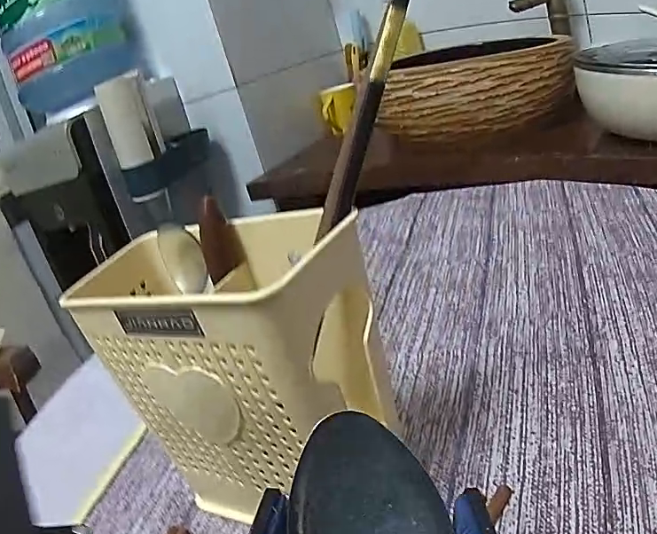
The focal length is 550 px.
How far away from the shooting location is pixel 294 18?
1.153 m

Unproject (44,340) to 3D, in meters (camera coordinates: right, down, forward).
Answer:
(-0.684, 0.149, 1.179)

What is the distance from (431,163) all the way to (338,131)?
44.4cm

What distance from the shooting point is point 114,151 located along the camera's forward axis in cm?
95.0

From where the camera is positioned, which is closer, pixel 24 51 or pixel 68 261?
pixel 24 51

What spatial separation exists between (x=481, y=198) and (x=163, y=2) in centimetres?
79.6

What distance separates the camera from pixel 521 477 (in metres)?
0.257

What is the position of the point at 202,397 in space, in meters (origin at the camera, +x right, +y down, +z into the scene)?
(-0.055, 0.056, 0.229)

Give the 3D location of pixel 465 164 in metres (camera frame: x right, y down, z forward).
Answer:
(0.198, -0.156, 0.784)

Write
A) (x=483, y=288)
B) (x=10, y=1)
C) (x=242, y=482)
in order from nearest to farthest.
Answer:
(x=242, y=482)
(x=483, y=288)
(x=10, y=1)

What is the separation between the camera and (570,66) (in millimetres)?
801

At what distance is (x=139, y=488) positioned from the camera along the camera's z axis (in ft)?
1.116

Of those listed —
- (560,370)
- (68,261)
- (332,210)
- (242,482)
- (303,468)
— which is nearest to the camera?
(303,468)

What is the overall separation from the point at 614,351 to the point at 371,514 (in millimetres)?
277

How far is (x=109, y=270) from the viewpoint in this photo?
0.281 meters

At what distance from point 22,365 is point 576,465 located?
62.6cm

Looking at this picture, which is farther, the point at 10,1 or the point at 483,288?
the point at 10,1

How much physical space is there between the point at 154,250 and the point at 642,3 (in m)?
1.077

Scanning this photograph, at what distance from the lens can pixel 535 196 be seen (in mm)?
586

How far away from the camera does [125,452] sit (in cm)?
38.2

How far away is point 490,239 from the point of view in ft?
1.705

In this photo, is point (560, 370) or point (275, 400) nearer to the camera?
point (275, 400)

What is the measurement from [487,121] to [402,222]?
1.016ft
